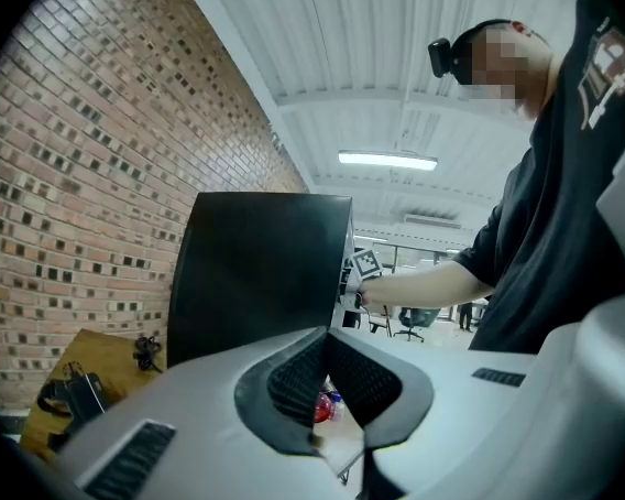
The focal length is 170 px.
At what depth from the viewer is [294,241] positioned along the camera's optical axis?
0.954ft

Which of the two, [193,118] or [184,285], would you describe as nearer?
[184,285]

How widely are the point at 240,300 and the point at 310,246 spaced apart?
0.555 feet

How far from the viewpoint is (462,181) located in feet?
7.066

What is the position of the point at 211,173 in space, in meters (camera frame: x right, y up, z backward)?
(-0.865, 0.645, -1.225)

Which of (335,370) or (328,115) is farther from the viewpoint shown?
(328,115)

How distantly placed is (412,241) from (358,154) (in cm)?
295.3

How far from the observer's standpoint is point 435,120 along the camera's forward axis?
138.3 cm

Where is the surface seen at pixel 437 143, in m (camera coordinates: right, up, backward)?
(1.713, 1.462, -1.695)

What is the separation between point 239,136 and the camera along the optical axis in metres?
1.368

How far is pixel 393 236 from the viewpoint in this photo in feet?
13.125

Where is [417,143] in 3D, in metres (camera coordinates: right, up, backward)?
(1.466, 1.490, -1.829)

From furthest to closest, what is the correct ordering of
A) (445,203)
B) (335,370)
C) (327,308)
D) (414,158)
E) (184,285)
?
(445,203) → (414,158) → (184,285) → (327,308) → (335,370)

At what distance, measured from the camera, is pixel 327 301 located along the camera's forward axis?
256mm

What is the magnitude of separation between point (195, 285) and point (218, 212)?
179 millimetres

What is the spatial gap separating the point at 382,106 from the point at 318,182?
2.018 m

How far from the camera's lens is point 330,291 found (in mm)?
258

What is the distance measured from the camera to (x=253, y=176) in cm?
175.1

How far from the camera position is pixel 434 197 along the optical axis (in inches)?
104.62

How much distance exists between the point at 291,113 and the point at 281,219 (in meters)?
2.404

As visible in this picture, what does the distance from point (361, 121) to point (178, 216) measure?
2.298 meters

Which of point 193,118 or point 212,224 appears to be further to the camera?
point 193,118

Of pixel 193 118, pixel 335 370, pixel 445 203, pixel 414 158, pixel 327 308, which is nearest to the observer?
pixel 335 370
